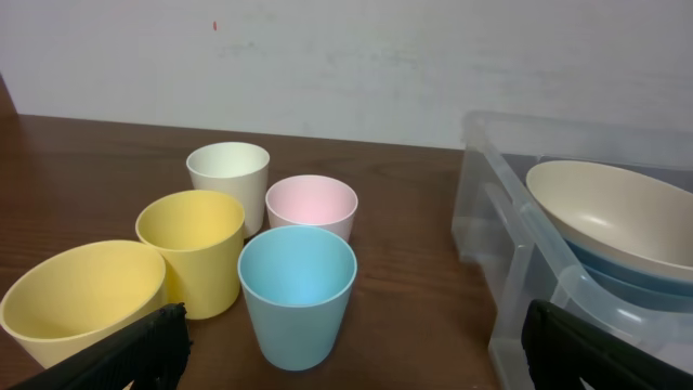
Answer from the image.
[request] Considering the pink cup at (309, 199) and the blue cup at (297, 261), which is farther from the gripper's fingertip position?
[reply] the pink cup
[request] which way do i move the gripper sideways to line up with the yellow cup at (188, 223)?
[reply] left
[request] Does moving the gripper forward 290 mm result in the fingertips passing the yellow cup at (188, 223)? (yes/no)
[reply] yes
